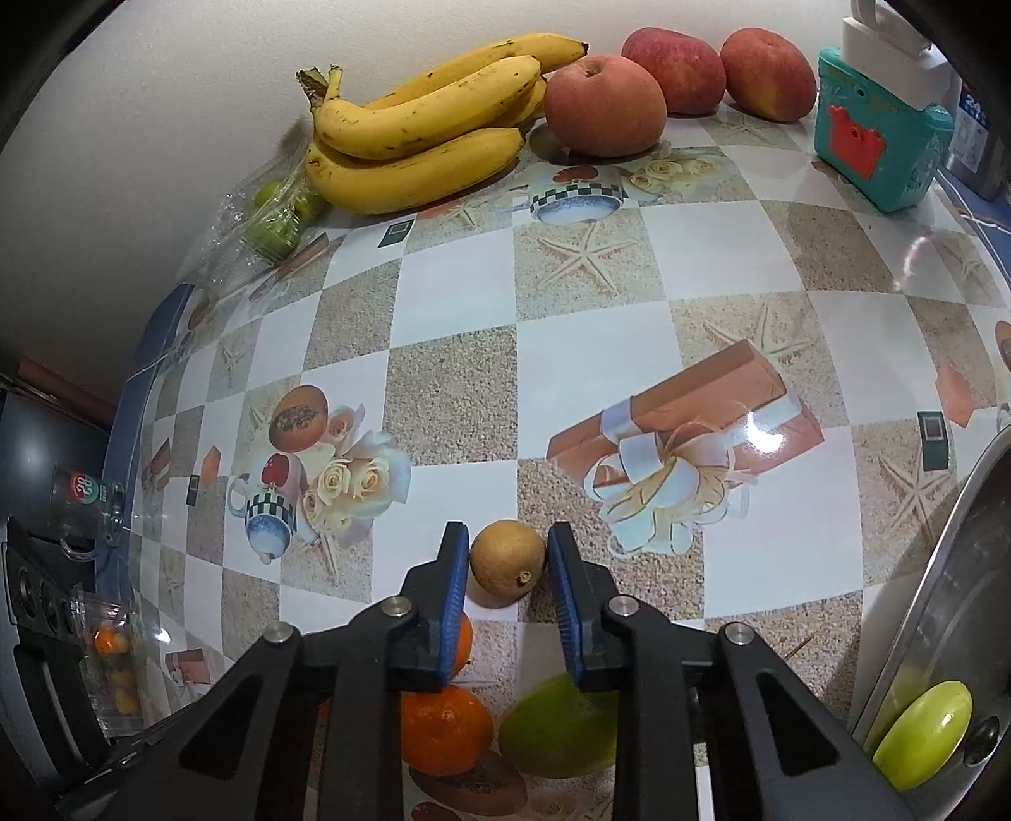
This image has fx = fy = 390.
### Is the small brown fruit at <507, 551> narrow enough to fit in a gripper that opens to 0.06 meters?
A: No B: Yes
B

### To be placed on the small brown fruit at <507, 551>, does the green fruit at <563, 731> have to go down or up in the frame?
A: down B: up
B

